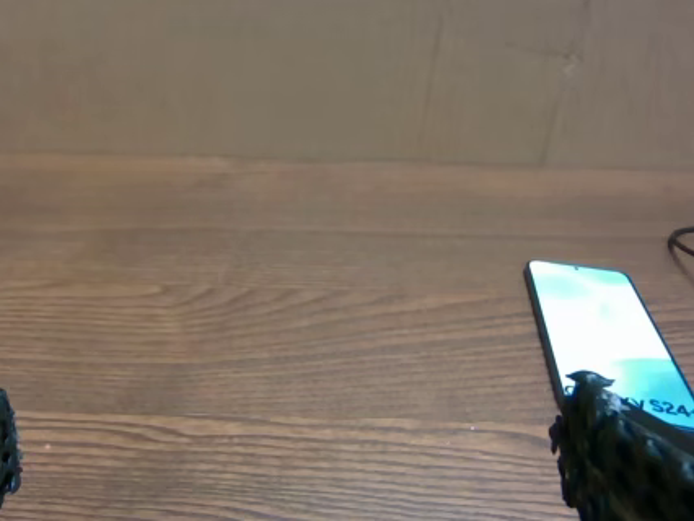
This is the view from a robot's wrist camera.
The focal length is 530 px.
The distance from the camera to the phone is 0.349 m.
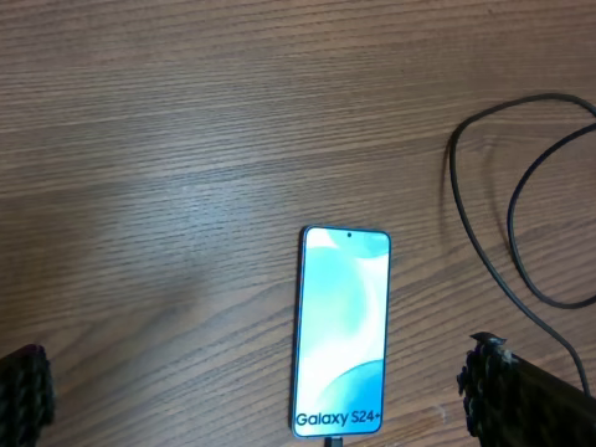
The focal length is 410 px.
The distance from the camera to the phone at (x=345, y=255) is 0.310 m.
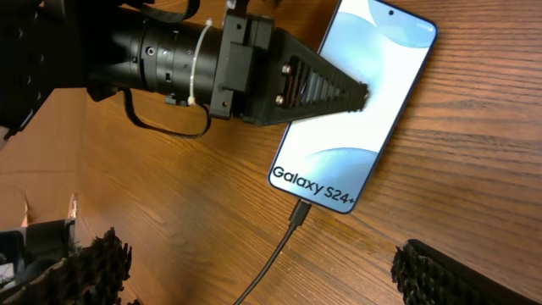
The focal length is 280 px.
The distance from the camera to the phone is 0.200 m.
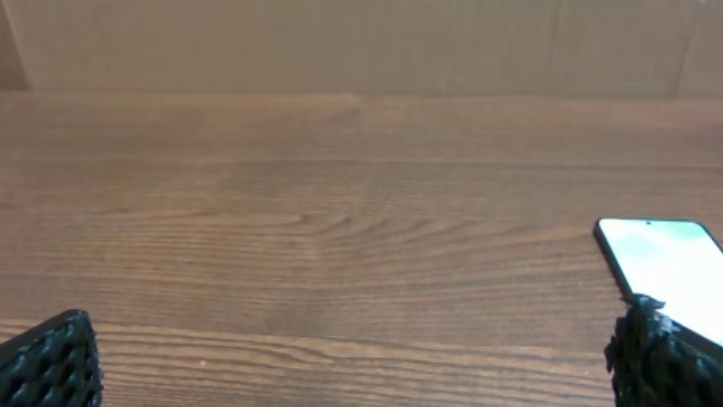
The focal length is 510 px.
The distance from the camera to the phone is 0.327 m.
